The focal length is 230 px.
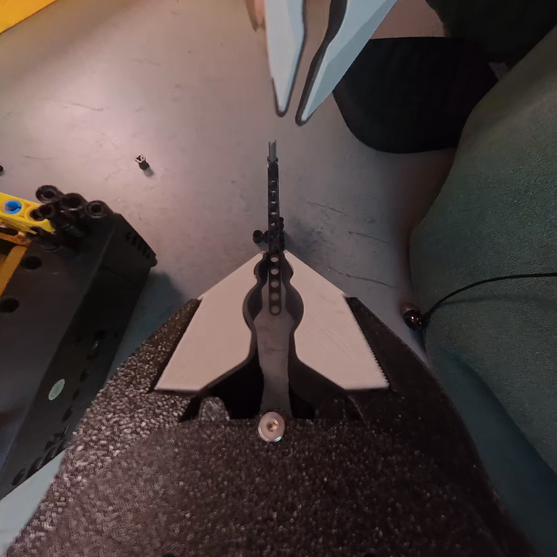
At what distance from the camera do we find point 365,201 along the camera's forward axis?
0.201m

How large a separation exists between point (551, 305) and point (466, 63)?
0.885 ft

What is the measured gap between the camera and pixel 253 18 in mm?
243

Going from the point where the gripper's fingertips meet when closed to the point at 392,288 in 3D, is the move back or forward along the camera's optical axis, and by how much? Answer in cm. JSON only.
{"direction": "forward", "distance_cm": 3.0}

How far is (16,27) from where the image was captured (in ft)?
0.662

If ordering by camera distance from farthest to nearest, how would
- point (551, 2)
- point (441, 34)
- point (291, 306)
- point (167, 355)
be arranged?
point (441, 34), point (551, 2), point (291, 306), point (167, 355)

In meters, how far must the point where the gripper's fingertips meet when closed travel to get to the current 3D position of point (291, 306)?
0.051

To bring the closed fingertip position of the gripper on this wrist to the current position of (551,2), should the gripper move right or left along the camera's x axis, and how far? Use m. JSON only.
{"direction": "right", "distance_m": 0.226}

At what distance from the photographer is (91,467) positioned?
0.160ft

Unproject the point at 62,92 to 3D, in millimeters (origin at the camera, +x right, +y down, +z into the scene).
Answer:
(-176, -151, 191)

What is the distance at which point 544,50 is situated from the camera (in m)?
0.133

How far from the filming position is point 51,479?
125 millimetres

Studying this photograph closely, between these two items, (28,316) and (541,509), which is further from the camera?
(541,509)

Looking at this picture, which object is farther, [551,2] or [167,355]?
[551,2]

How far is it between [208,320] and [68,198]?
0.224 ft

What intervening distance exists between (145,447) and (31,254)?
8.6cm

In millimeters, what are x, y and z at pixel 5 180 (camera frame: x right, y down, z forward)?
(-193, -70, 165)

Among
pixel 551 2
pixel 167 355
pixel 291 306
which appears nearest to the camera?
pixel 167 355

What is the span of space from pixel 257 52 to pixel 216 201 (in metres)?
0.174

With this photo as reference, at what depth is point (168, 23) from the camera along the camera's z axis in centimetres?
22.7

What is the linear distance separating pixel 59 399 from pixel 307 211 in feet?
0.590

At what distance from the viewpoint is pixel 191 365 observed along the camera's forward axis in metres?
0.069

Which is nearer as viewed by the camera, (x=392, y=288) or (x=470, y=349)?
(x=470, y=349)

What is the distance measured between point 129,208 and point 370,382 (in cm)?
19.0

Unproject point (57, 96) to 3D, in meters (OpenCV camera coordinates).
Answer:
(-0.179, -0.147, 0.189)

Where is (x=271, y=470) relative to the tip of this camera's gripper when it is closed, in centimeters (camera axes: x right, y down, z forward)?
(-0.1, 5.2, -10.7)

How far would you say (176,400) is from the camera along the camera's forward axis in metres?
0.061
